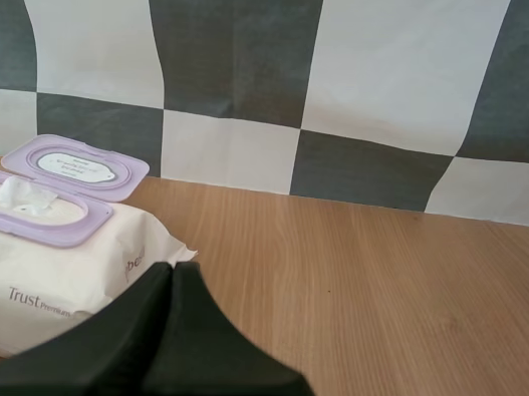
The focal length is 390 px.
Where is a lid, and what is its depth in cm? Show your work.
Location: (69, 165)
Opposite edges: (15, 150), (138, 183)
Span in the image = √((138 - 15)² + (183 - 150)²) = 127 px
Physical span ≈ 11.1 cm
Depth = focal length × physical span / span in the image = 390 × 11.1 / 127 = 34.1 cm
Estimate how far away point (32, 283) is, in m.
0.21
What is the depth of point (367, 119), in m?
0.39
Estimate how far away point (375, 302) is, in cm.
32.5
